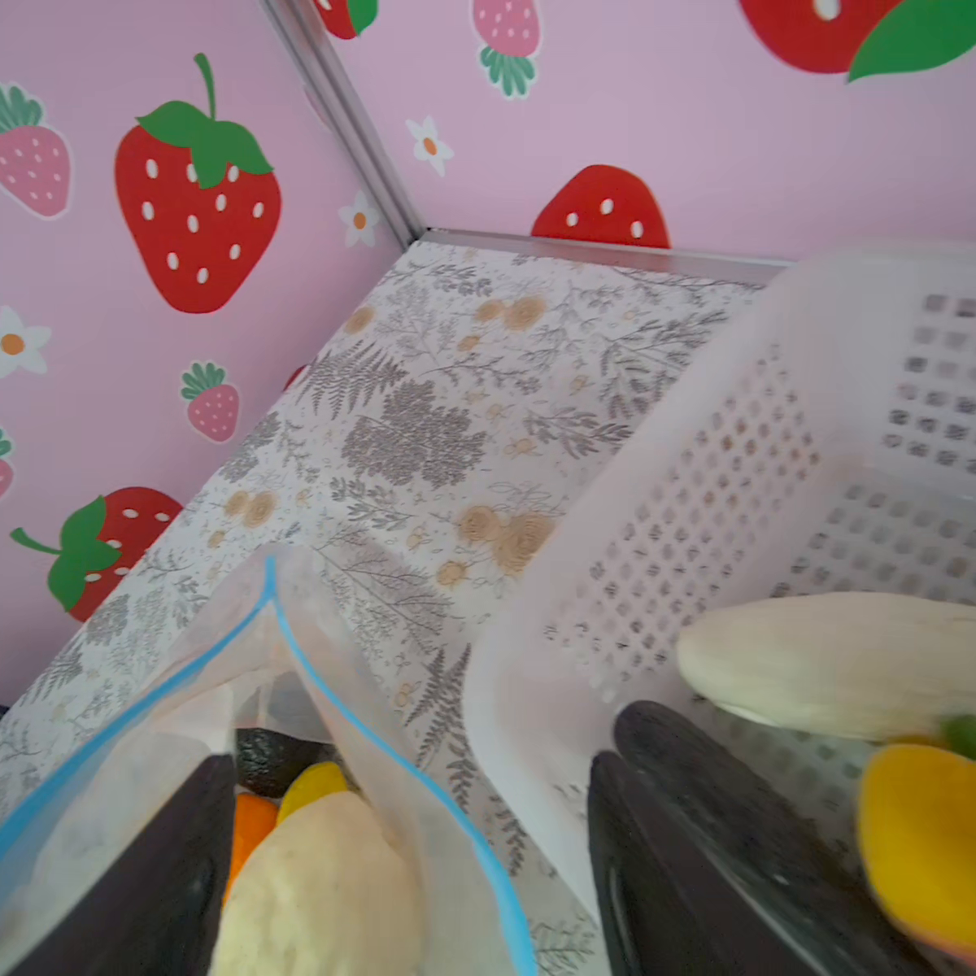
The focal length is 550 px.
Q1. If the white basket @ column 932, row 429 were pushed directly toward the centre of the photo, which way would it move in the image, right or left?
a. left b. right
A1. a. left

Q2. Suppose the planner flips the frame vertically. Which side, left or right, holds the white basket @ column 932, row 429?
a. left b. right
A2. b. right

